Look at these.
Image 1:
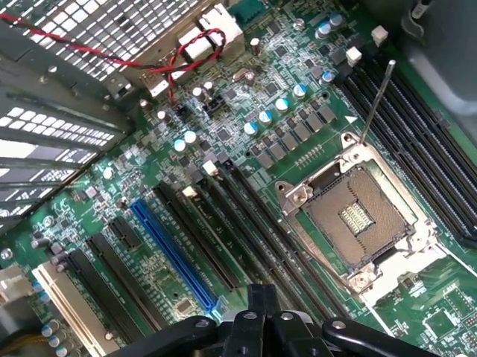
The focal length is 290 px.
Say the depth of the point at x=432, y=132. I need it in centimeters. 19.6cm
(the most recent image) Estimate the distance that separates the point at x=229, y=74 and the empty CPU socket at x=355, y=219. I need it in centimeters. 13.4cm
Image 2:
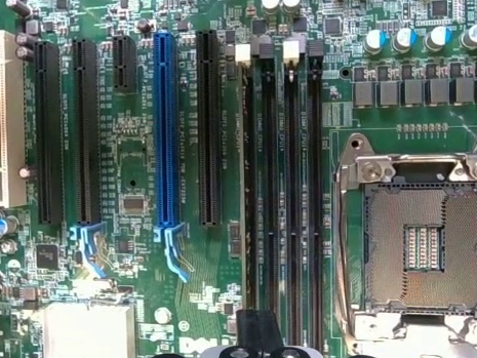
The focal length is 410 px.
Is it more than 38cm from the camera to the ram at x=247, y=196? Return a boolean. False
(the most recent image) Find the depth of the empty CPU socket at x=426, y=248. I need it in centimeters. 18.4cm
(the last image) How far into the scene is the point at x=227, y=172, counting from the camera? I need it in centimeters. 19.3cm
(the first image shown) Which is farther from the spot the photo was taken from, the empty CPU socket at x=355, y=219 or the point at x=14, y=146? The empty CPU socket at x=355, y=219
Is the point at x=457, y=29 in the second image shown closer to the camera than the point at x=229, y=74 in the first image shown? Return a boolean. True
